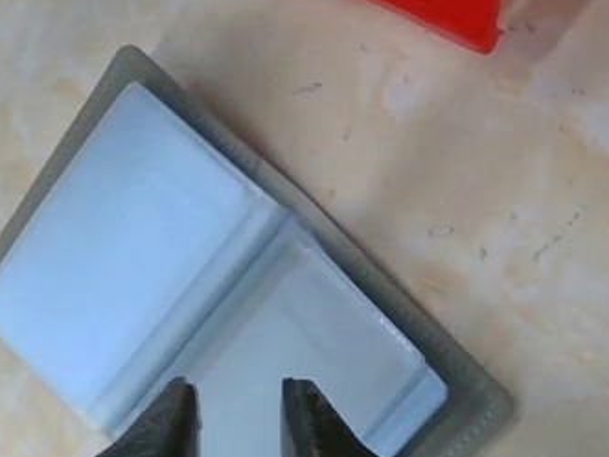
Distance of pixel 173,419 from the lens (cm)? Looks like 12.0cm.
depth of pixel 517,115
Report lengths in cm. About 21.3cm from the camera.
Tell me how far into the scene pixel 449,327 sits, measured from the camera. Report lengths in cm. Pixel 449,327 sits about 21.3cm away.
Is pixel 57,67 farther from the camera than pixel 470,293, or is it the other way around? Pixel 57,67 is deeper.
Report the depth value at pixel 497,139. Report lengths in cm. Looks like 21.5cm.
